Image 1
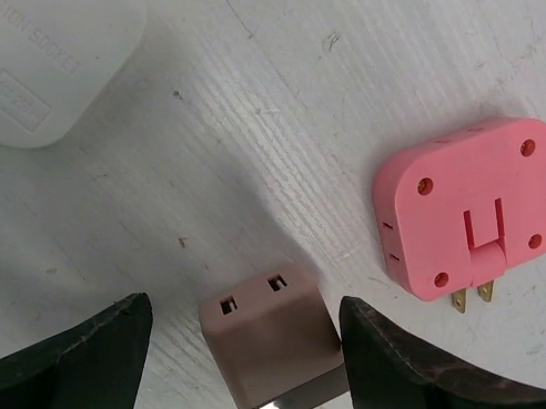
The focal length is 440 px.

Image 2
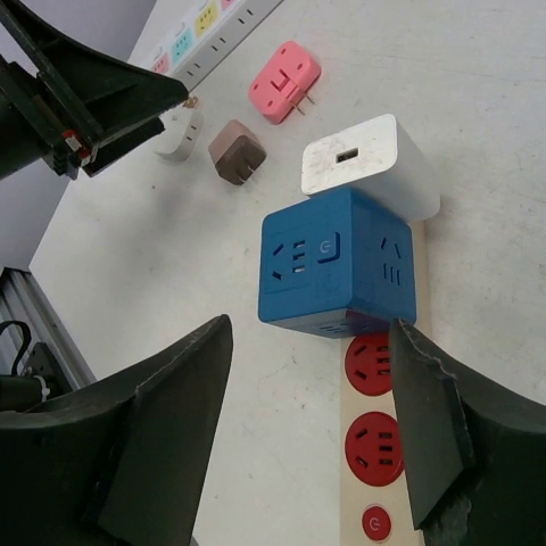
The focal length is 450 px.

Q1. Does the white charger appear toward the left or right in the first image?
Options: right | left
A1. left

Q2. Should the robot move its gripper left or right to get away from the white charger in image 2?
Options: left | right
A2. left

